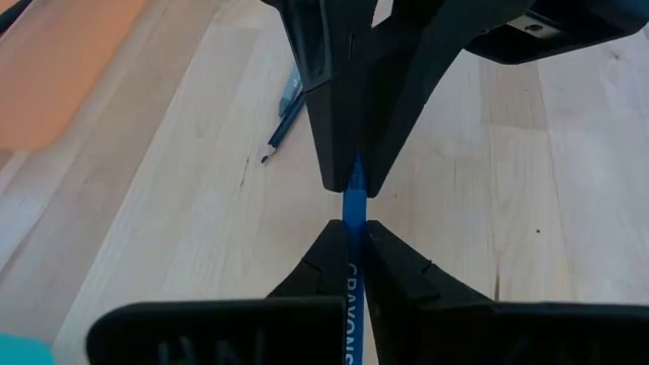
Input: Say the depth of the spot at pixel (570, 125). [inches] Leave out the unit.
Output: 9.5
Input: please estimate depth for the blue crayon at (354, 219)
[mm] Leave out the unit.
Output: 109
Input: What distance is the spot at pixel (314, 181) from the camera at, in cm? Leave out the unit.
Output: 22.1
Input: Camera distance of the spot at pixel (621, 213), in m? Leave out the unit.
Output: 0.209
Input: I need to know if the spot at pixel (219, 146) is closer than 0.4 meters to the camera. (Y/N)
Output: Y
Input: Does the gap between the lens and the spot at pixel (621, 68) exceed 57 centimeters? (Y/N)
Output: N
